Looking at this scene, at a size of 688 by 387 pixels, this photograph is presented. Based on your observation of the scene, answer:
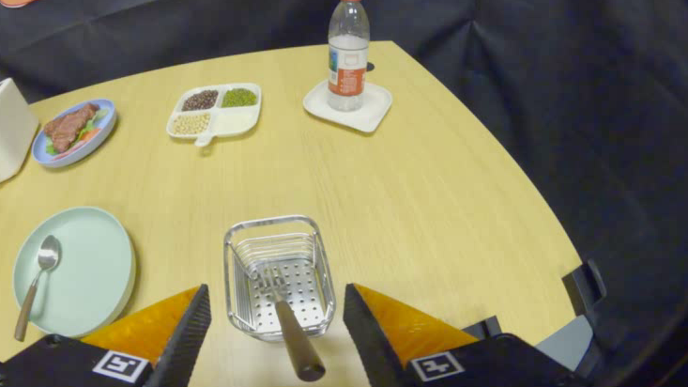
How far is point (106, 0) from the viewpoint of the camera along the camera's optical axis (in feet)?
1.456

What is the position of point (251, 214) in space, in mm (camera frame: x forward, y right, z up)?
(347, -109, -30)

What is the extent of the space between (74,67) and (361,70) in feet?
2.777

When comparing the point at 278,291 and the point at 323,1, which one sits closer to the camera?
the point at 278,291

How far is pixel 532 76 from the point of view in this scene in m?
0.653

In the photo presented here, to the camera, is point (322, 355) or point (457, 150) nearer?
point (322, 355)

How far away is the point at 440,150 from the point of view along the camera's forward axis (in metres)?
0.435

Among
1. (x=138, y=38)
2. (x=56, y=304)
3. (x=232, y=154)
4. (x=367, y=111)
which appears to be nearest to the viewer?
(x=56, y=304)

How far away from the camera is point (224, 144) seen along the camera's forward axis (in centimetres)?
43.0

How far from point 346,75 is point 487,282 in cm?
36.9

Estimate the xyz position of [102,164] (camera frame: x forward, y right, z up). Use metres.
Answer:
(0.378, -0.390, 0.043)

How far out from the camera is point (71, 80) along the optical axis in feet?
1.861

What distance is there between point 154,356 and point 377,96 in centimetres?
51.6

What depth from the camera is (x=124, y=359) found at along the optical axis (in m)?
0.060

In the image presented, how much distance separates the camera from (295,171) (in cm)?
40.0

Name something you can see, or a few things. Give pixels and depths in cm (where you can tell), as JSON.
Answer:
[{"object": "small white tray", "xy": [372, 113], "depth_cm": 46.9}, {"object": "divided dish", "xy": [215, 110], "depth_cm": 45.5}, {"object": "water bottle", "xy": [347, 50]}, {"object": "spoon", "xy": [37, 286]}, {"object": "wire cutlery holder", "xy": [279, 275]}, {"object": "fork", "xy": [289, 327]}]

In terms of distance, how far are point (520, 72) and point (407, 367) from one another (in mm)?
897

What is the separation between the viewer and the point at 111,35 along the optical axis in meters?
0.534
